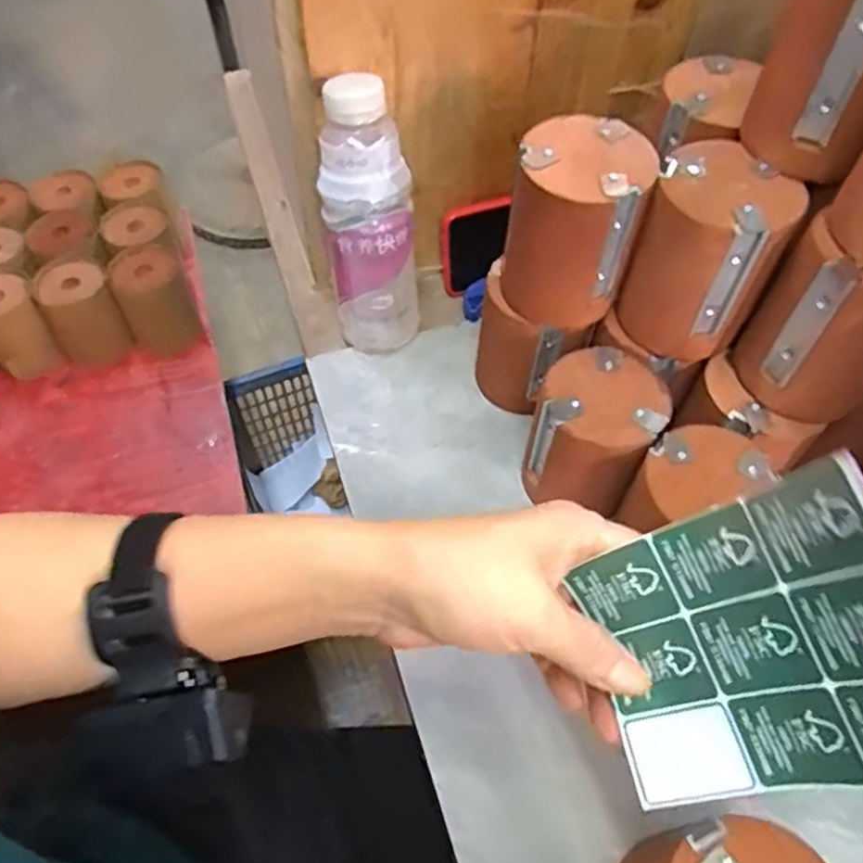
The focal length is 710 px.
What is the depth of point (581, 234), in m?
0.41
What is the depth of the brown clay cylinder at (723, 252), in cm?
42.9
